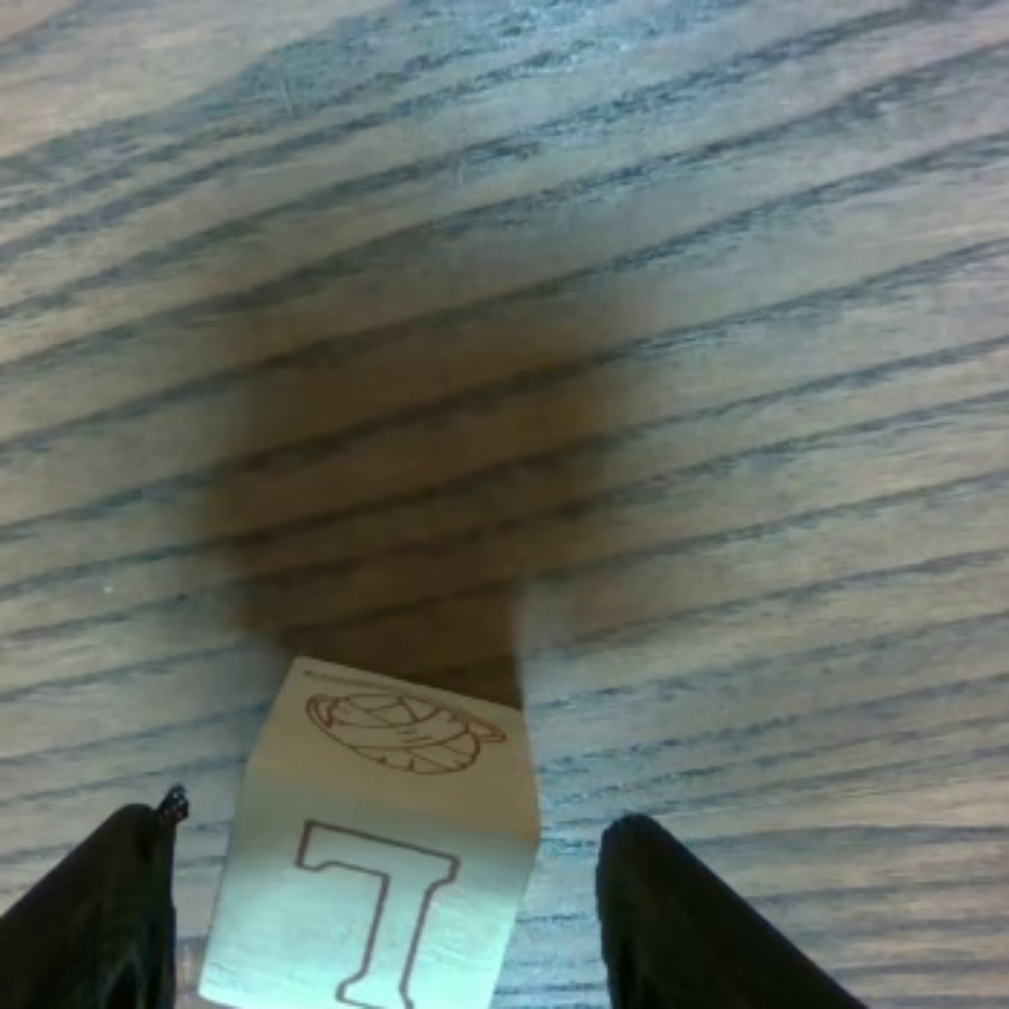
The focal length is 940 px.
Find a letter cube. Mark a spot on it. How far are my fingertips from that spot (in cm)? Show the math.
Where the fingertips would meet: at (409, 860), depth ≈ 9.5 cm
Letter cube: at (365, 880), depth ≈ 9.3 cm
Forward = object depth - fingertip depth = 9.3 - 9.5 = -0.2 cm
Right of the fingertips ≈ -0.4 cm
Down from the fingertips ≈ 0.1 cm
Distance = sqrt(forward^2 + right^2 + down^2) = sqrt((-0.2)^2 + (-0.4)^2 + 0.1^2) = 0.5 cm
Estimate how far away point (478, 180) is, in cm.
10.7
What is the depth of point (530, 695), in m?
0.120
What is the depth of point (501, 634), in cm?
11.9
